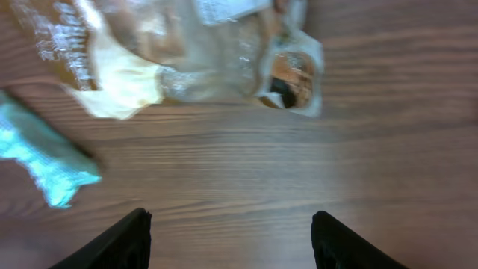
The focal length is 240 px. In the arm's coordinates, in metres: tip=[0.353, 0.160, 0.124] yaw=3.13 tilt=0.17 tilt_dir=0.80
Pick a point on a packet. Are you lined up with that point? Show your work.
Packet: pixel (153, 40)
Going straight down, the gripper lands at: (256, 94)
Gap right in the image ≈ -0.073 m
Gap up in the image ≈ 0.045 m
Image right, in the arm's axes = (cos(yaw), sin(yaw)) = (cos(3.13), sin(3.13)) = (-1.000, 0.012)
Image up, in the arm's axes = (-sin(yaw), cos(yaw)) = (-0.012, -1.000)
Move = gap right · image right + gap up · image up = -0.073 · (-1.000, 0.012) + 0.045 · (-0.012, -1.000) = (0.072, -0.046) m
New position = tip + move = (0.353, 0.160) + (0.072, -0.046) = (0.425, 0.114) m
Length of the move = √(0.072² + (-0.046)²) = 0.085 m
Lined up (within 0.02 m)? 0.085 ≥ 0.02, so no
